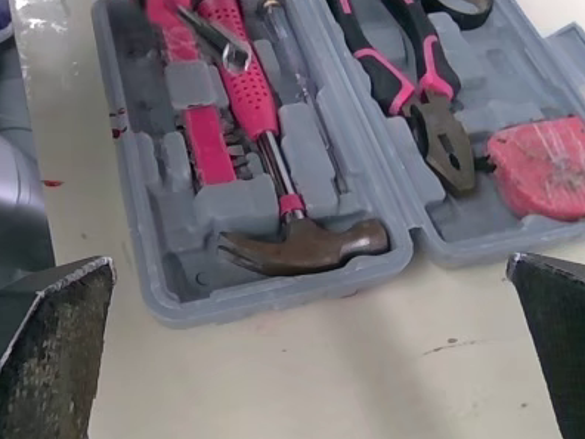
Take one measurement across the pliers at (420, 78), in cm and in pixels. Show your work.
Physical span ≈ 4.3 cm
Edge pixels: (376, 100), (447, 65)
Apparent span = √((447 - 376)² + (100 - 65)²) = 79 px
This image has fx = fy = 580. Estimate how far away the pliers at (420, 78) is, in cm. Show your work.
Distance from the camera = focal length · physical span / apparent span = 580 · 4.3 / 79 = 31.6 cm
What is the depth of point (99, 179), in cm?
28.3
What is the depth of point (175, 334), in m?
0.245
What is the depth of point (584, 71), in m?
0.304
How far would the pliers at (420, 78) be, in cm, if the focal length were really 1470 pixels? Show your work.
Distance from the camera = focal length · physical span / apparent span = 1470 · 4.3 / 79 = 80.0 cm
